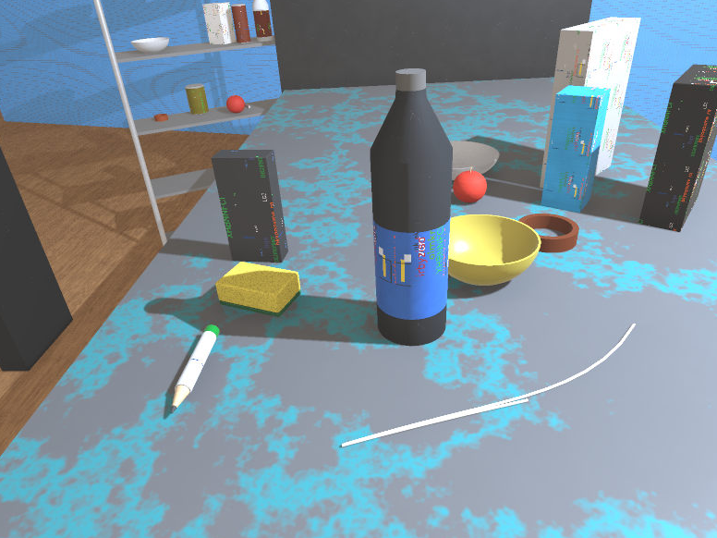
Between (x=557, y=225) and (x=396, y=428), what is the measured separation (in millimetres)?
511

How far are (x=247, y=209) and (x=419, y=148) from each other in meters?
0.360

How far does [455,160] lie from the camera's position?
1.169 m

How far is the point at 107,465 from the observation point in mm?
501

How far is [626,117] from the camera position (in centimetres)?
141.2

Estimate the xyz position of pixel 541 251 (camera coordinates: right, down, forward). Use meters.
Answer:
(0.288, -0.027, 0.809)

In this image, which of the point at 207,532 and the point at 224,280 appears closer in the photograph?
the point at 207,532

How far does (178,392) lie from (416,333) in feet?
0.913

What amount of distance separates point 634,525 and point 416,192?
0.349 metres

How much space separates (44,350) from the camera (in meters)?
1.652

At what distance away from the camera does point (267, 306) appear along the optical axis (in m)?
0.695

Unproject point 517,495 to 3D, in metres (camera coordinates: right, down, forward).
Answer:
(0.139, 0.198, 0.448)

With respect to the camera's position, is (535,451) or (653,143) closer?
(535,451)

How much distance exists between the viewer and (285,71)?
1946 mm

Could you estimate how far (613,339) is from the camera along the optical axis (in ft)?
2.033

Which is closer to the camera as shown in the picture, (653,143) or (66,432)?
(66,432)

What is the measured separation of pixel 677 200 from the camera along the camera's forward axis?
2.692ft
